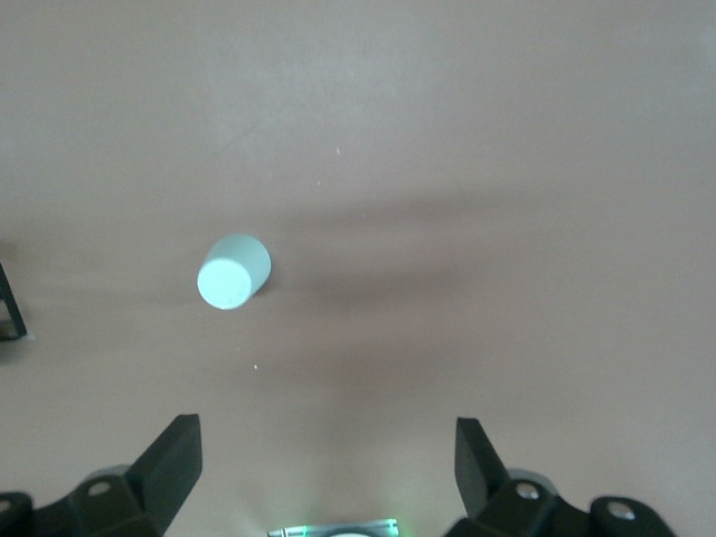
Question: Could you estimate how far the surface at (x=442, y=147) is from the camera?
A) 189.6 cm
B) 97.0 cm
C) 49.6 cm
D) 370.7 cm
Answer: C

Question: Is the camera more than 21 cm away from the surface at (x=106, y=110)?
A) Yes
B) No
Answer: A

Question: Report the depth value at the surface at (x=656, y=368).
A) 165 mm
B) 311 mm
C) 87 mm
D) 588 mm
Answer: D

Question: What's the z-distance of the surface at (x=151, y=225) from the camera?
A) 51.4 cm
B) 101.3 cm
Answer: A

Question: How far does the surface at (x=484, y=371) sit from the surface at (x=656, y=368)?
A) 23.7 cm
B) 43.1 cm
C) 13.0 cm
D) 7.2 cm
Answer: A

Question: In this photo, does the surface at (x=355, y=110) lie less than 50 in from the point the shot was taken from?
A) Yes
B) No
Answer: A

